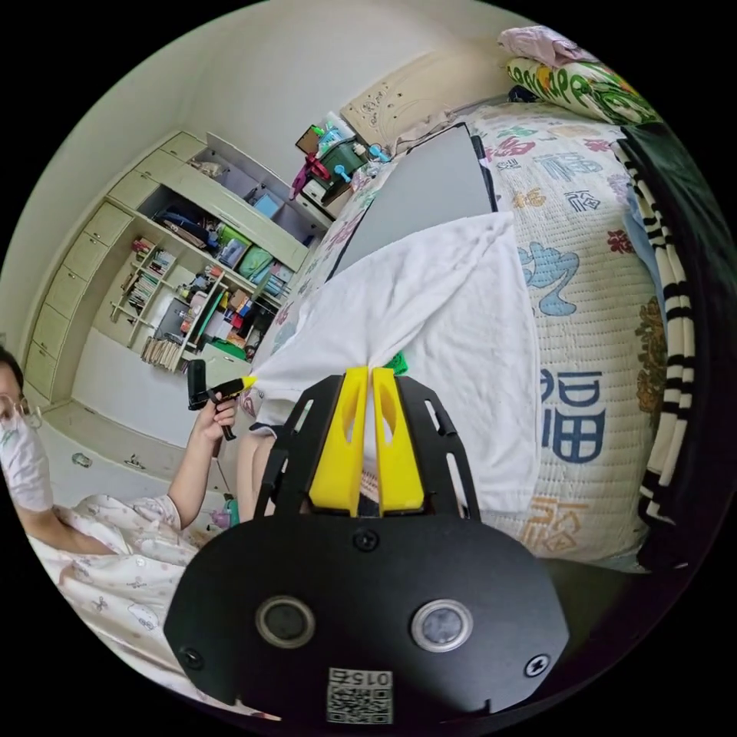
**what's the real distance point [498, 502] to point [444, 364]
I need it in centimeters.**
roughly 19.1 centimetres

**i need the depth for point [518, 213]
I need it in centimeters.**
roughly 30.6 centimetres

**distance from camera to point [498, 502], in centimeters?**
roughly 18.5 centimetres

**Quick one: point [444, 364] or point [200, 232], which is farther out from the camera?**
point [200, 232]

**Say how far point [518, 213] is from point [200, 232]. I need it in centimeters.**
roughly 349.2 centimetres

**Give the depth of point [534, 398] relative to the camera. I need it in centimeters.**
roughly 20.7 centimetres

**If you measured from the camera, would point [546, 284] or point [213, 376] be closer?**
point [546, 284]

